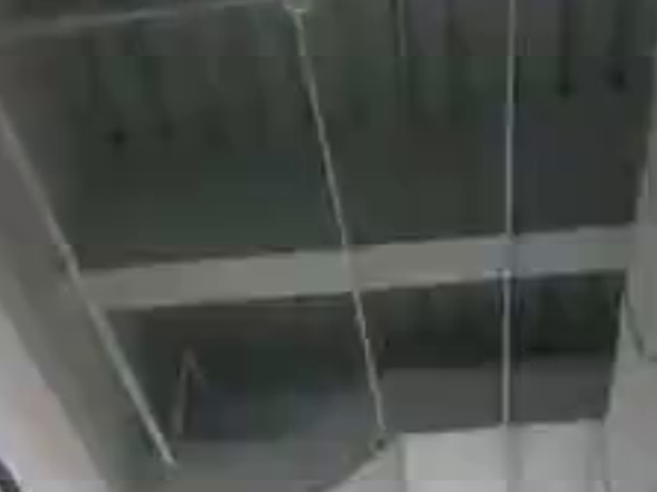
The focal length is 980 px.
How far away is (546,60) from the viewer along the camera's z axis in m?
1.954

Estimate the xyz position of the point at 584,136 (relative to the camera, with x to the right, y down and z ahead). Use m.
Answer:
(0.516, -0.215, 1.997)

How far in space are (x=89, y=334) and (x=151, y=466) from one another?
1.439 ft

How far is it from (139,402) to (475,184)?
3.008 feet

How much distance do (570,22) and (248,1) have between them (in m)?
0.603

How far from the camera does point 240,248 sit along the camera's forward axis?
77.52 inches

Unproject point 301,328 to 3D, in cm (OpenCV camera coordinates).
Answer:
(-6.4, 20.5, 239.7)

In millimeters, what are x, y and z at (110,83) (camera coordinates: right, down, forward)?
(-439, -320, 2041)

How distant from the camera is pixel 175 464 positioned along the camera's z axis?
2.347 metres

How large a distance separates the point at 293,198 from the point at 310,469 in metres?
0.673

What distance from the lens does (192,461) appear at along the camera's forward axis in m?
2.343

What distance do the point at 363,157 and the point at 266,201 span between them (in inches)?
8.67

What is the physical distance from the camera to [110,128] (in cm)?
211.2

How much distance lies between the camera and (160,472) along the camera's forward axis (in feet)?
7.652

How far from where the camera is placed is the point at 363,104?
204.7 centimetres

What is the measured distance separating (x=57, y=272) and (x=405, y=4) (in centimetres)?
84.9

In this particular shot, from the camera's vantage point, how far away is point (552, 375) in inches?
92.16

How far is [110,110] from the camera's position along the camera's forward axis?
2.086 metres
